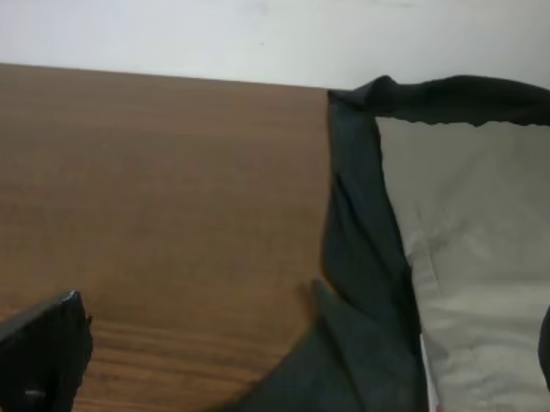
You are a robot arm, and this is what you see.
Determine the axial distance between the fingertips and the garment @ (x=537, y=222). 25.6cm
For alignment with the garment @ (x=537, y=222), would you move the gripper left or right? right
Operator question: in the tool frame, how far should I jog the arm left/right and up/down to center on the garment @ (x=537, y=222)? 17.6cm to the right, 15.0cm down
